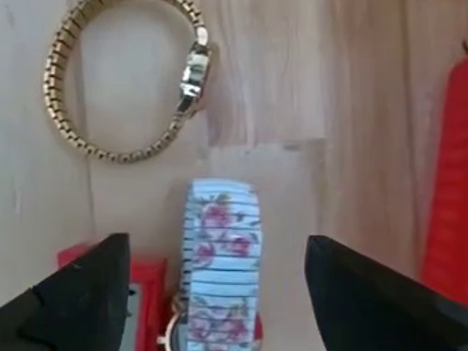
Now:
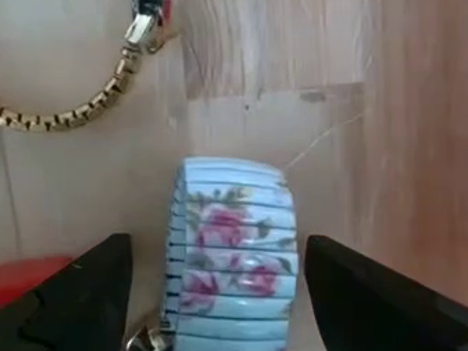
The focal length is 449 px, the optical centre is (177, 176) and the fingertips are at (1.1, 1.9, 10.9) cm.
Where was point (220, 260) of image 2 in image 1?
[215, 235]
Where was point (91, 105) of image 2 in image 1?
[152, 147]
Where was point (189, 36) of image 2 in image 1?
[212, 108]
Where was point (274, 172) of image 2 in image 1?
[248, 185]
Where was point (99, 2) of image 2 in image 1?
[156, 85]
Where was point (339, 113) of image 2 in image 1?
[308, 158]
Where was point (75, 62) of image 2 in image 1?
[138, 120]
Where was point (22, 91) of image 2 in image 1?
[105, 137]
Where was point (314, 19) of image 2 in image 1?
[292, 99]
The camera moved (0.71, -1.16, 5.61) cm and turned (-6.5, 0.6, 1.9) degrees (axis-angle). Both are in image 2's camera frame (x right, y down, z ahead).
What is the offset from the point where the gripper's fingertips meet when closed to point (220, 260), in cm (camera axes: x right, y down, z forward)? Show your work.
Same point in image 1: (215, 235)
Lens distortion: small
Without the rotation = (215, 235) rotated by (6.5, -0.6, -1.9) degrees = (211, 183)
Disparity in y = 183 - 260 = -77 px
Pixels from centre = 183 - 176 = 7 px
Depth = (focal length * move down - pixels from centre * move ahead) / disparity = (449 * (-1.16) - 7 * 5.61) / (-77) = (-520.84 - 39.27) / (-77) = -560.11 / (-77) = 7.3 cm
Right of the camera = (x - centre x) * depth / focal length = (220 - 177) * 7.3 / 449 = 0.7 cm
Down from the camera = (y - centre y) * depth / focal length = (260 - 176) * 7.3 / 449 = 1.4 cm
Offset = (right, down, depth) - fingertips = (0.7, 1.4, 7.3) - (1.1, 1.9, 10.9) = (-0.4, -0.5, -3.6) cm
Is that point where the fingertips would close? maybe
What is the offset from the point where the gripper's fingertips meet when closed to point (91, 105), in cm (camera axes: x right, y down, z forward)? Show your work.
Same point in image 1: (152, 147)
Lens distortion: small
Without the rotation = (152, 147) rotated by (6.5, -0.6, -1.9) degrees = (145, 96)
Disparity in x = 145 - 91 = 54 px
Pixels from centre = 145 - 177 = -32 px
Depth = (focal length * move right - pixels from centre * move ahead) / disparity = (449 * 0.71 - (-32) * 5.61) / 54 = (318.79 - (-179.52)) / 54 = 498.31 / 54 = 9.2 cm
Right of the camera = (x - centre x) * depth / focal length = (91 - 177) * 9.2 / 449 = -1.8 cm
Down from the camera = (y - centre y) * depth / focal length = (105 - 176) * 9.2 / 449 = -1.5 cm
Offset = (right, down, depth) - fingertips = (-1.8, -1.5, 9.2) - (1.1, 1.9, 10.9) = (-2.9, -3.4, -1.7) cm
Is that point where the fingertips would close? no
